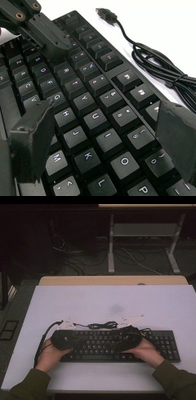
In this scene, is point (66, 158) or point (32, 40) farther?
point (32, 40)

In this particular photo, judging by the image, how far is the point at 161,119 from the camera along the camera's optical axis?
0.089 metres

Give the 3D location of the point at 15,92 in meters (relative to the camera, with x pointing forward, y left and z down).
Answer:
(0.162, 0.077, -0.005)

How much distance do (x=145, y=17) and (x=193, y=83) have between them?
122 mm

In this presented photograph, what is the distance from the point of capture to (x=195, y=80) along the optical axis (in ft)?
0.499

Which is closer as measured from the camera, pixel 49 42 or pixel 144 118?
pixel 144 118

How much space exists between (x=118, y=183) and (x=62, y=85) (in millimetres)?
93

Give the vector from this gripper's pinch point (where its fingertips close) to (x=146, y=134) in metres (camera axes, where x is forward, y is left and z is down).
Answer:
(0.007, -0.030, 0.017)

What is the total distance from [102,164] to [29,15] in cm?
14.3

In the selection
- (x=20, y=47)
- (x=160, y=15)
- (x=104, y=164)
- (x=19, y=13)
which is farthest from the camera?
(x=160, y=15)

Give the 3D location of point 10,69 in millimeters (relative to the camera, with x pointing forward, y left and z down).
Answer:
(183, 93, -31)

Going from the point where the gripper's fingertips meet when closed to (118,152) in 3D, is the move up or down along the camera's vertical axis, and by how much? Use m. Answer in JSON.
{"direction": "down", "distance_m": 0.029}

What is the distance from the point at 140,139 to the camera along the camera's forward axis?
11.8cm

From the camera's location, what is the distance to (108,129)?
0.417 feet

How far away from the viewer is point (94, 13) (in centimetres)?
25.2

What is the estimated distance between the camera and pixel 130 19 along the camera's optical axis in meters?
0.233

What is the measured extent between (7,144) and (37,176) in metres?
0.019

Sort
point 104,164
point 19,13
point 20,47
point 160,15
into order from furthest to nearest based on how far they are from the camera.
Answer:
point 160,15 > point 20,47 > point 19,13 > point 104,164

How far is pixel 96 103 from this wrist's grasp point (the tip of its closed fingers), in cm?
2.8

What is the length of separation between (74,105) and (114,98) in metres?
0.032

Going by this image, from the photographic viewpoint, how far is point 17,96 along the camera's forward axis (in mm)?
161

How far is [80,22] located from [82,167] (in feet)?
0.545

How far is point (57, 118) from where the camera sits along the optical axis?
136 millimetres

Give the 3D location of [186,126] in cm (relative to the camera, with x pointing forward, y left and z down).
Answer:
(7.1, -3.4, 1.1)

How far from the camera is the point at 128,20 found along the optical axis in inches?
9.13

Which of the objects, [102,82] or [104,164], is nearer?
[104,164]

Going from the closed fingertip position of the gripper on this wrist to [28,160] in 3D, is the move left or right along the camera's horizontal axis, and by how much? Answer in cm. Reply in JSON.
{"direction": "left", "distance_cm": 2.9}
